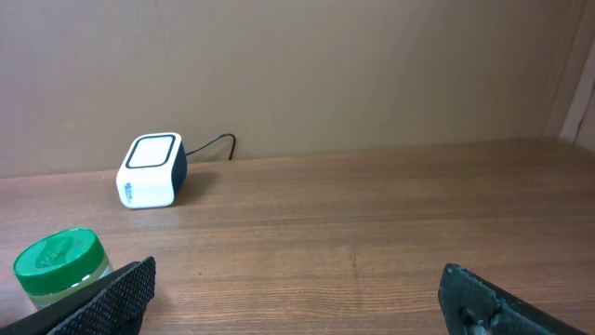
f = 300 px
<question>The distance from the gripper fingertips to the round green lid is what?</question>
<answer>27.1 centimeters</answer>
